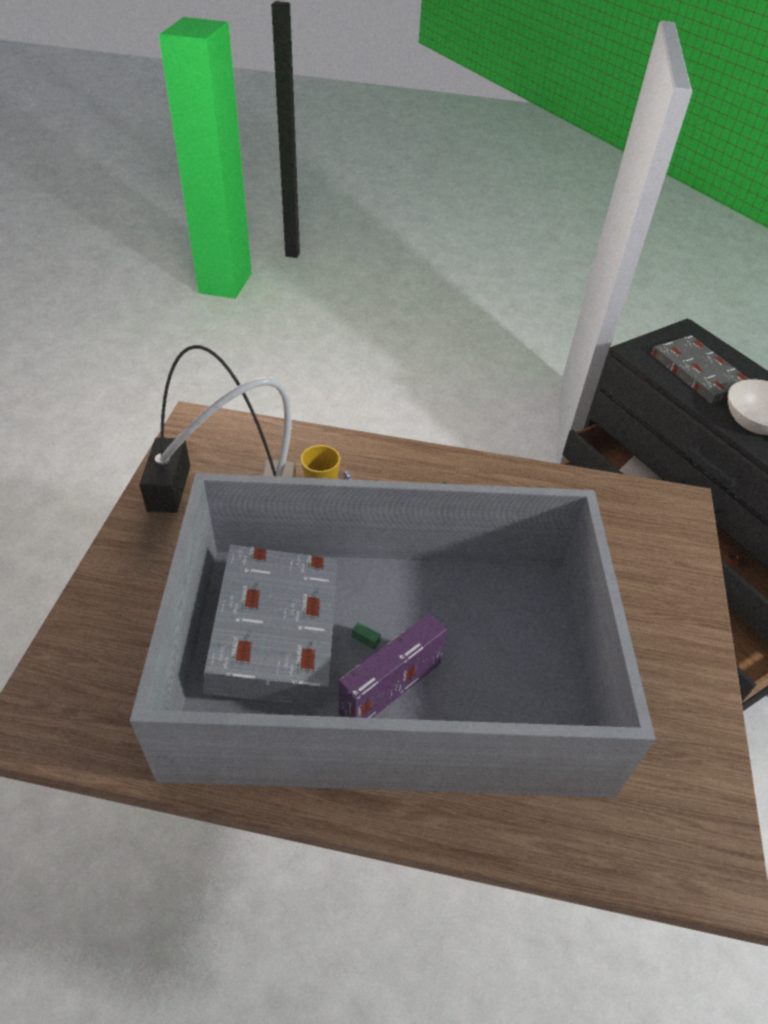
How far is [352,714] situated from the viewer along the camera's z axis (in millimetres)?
996

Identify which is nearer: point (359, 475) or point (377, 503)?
point (377, 503)

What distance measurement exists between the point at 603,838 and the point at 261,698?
48.2 centimetres

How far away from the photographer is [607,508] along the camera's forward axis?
1.340m

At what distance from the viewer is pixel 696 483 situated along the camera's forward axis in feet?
6.100

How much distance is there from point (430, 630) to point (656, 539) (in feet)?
1.640

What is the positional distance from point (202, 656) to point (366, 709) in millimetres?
264

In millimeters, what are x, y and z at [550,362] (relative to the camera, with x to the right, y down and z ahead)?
(639, -574, 2866)

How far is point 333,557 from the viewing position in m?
1.231

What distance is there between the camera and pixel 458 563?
4.051 feet

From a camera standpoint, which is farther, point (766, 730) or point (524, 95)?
point (524, 95)

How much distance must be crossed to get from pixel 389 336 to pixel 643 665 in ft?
6.779

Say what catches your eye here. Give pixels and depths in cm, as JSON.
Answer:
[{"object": "box", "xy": [392, 670], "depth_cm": 98.7}]

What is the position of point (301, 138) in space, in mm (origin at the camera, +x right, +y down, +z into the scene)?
(-465, -2104, 4204)

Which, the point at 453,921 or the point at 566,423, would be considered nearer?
the point at 453,921

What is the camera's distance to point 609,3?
401.6 centimetres

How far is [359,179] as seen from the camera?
152.75 inches

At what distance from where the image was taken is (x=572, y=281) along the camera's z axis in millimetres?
3282
